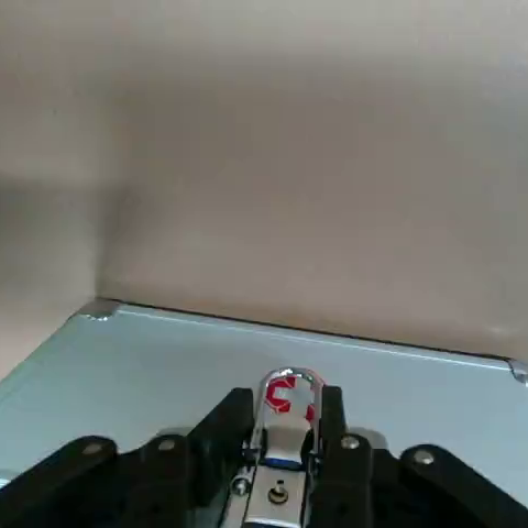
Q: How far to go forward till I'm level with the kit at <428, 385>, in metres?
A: about 0.038 m
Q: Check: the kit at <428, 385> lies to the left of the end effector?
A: no
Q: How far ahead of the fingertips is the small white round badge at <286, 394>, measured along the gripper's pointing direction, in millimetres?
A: about 12 mm
